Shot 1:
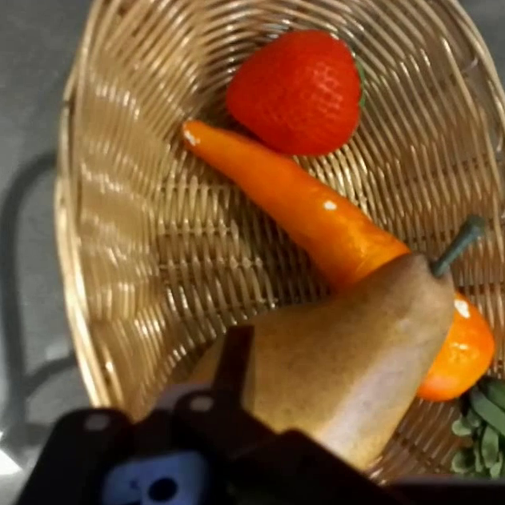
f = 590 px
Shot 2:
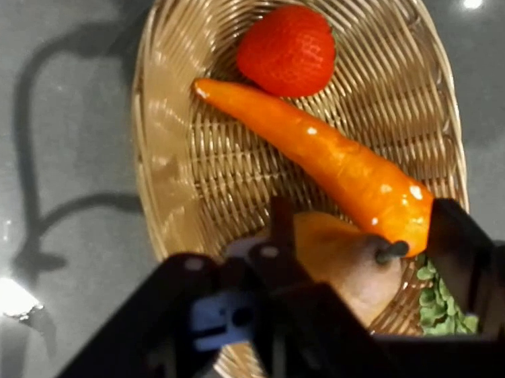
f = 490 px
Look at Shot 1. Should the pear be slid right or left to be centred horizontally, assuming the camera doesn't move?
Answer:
left
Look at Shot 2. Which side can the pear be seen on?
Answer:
right
